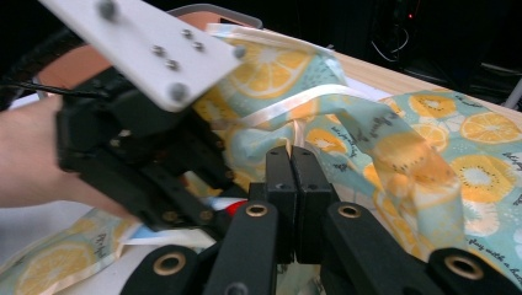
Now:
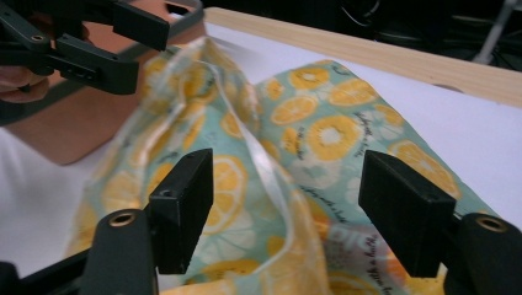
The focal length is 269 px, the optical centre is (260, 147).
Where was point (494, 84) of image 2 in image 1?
out of view
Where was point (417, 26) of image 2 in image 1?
[444, 68]
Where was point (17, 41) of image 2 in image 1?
moved
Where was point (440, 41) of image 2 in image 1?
[465, 85]
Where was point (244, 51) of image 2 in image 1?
hidden
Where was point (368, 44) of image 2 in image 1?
[416, 82]
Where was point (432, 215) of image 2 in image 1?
on the gripper
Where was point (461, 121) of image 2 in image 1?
out of view
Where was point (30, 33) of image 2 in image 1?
moved
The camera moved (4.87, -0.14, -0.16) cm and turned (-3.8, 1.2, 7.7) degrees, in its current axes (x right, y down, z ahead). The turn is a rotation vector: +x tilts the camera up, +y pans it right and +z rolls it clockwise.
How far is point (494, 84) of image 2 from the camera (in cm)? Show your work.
Same point in image 1: out of view, so can't triangulate
Depth by eye ≈ 30.0 cm
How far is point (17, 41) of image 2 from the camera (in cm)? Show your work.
Same point in image 1: it moved, so can't triangulate
Depth by eye ≈ 14.2 cm
